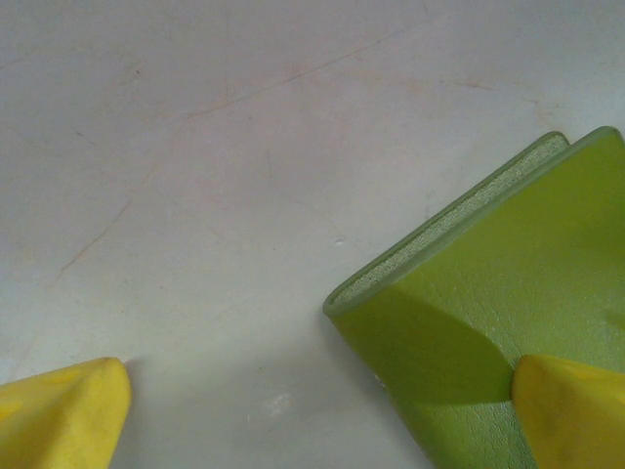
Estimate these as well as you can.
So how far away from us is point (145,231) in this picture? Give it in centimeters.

9.5 centimeters.

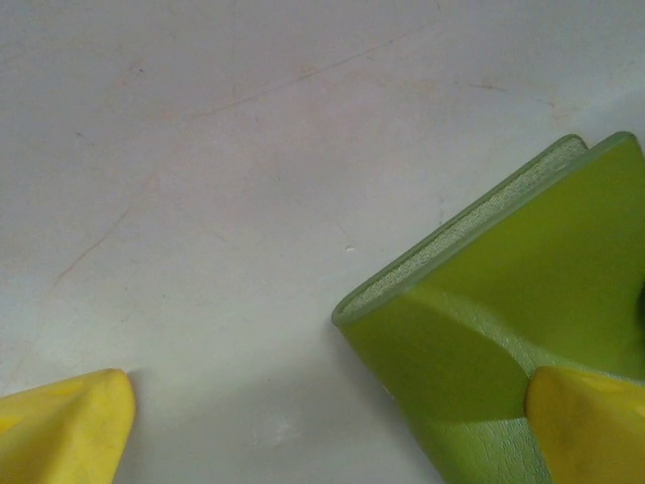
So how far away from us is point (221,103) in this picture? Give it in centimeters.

9.2 centimeters.

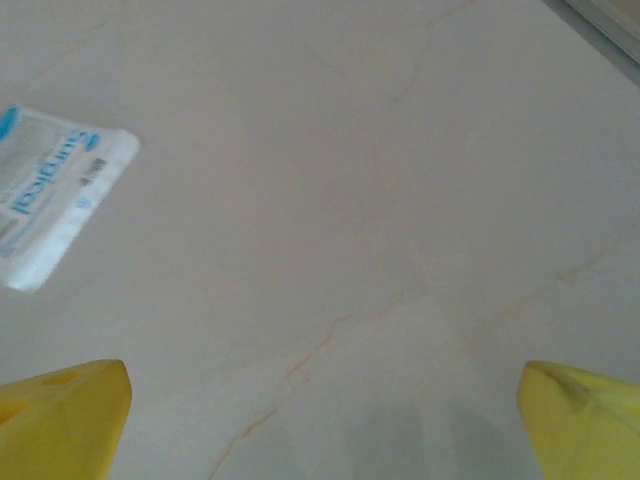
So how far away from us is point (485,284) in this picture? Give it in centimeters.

16.0 centimeters.

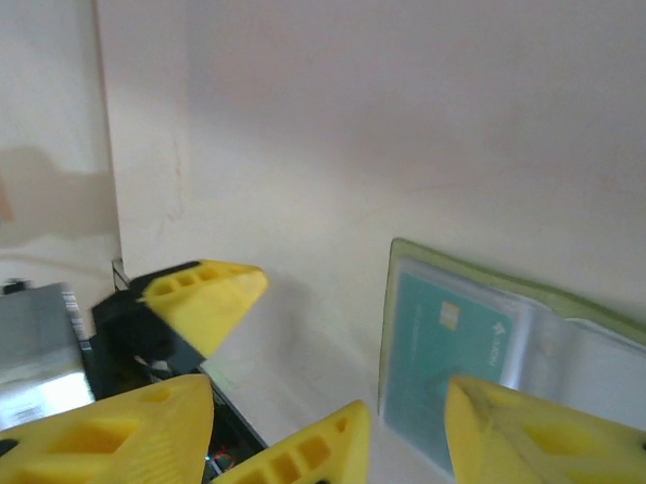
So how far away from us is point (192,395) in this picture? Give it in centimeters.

8.2 centimeters.

